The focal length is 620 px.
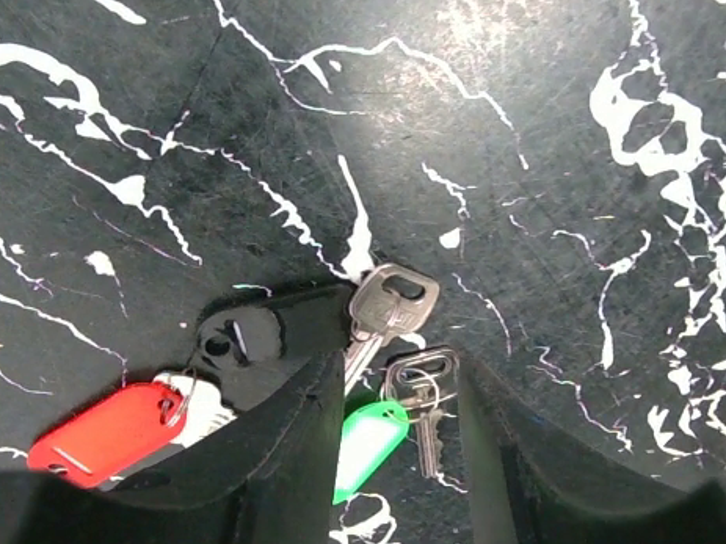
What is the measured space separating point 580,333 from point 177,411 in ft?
0.408

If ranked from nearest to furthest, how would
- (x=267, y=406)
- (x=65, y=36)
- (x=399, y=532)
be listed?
(x=267, y=406) → (x=65, y=36) → (x=399, y=532)

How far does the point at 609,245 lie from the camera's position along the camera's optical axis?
0.594 ft

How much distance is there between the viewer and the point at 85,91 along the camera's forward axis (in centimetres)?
13.9

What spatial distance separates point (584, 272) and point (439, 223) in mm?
51

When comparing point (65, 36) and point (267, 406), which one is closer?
point (267, 406)

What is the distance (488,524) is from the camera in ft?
0.285

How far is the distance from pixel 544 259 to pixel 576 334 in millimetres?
33

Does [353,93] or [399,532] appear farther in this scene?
[399,532]

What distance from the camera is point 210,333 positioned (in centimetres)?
16.9

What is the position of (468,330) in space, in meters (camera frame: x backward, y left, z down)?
(-0.186, -0.032, 0.018)

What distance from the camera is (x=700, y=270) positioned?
19.2cm

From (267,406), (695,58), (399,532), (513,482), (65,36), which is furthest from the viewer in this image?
(399,532)

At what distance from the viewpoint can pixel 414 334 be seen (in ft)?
0.603

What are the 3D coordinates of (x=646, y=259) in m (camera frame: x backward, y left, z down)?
(-0.186, -0.089, -0.004)

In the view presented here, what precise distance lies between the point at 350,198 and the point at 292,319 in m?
0.036

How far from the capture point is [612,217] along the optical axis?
6.95 inches

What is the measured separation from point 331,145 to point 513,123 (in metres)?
0.048

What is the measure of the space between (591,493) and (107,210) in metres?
0.128

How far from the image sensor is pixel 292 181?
0.511 ft

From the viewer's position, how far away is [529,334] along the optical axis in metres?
0.191

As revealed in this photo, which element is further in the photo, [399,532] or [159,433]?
[399,532]

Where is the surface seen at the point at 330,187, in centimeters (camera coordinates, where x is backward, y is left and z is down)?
(-15.8, 0.8, -2.1)
